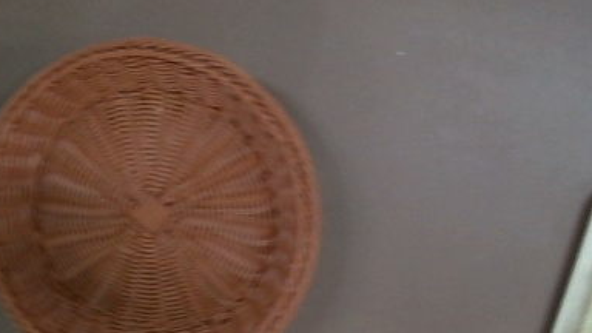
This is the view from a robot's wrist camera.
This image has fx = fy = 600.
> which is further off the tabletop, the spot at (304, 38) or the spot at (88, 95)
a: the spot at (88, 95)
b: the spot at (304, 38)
a
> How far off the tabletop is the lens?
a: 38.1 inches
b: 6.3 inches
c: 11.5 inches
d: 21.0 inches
d
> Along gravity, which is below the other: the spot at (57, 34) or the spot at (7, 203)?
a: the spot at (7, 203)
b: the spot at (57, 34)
b
